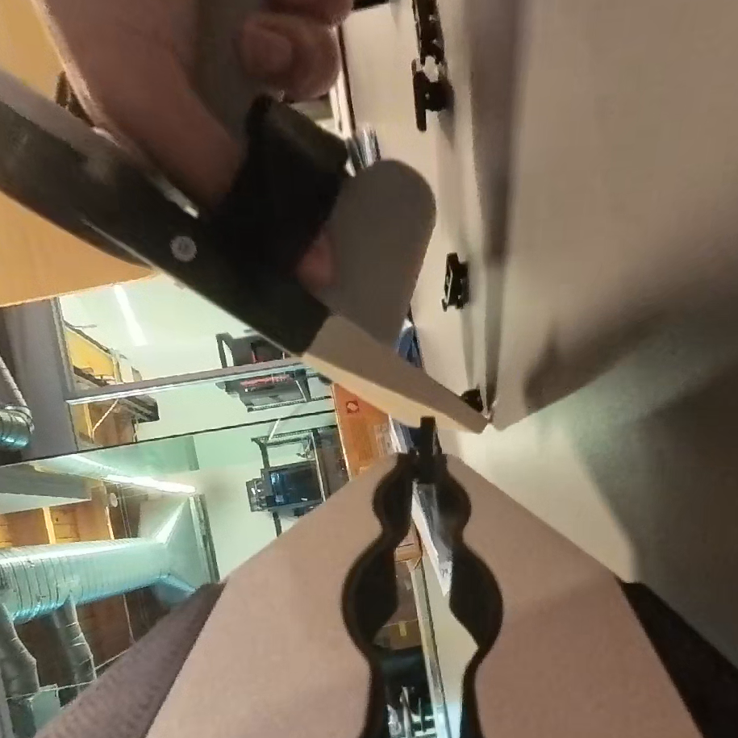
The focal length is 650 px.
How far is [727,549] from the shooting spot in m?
0.08

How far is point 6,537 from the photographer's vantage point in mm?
4226

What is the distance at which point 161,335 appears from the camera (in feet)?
17.18

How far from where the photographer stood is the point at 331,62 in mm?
195

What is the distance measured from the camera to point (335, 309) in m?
0.19

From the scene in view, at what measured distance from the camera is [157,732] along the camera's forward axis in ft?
0.22

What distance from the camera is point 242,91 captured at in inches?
7.49

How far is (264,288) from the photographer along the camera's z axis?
0.17m
